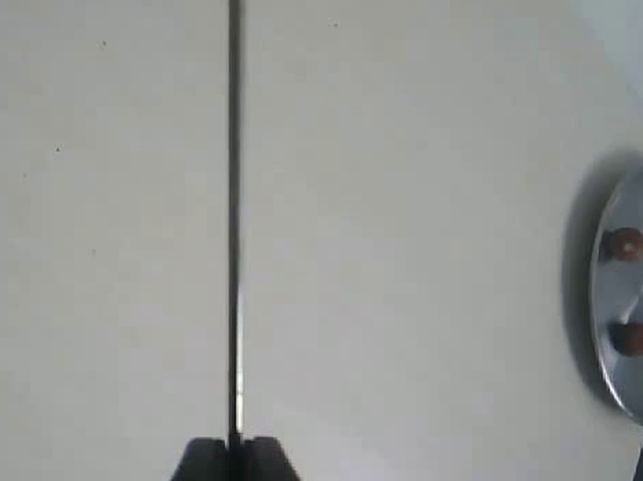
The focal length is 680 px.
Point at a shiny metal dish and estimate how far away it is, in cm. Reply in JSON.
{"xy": [629, 288], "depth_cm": 51.1}
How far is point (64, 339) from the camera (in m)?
0.271
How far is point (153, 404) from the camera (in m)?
0.294
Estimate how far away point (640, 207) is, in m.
0.508
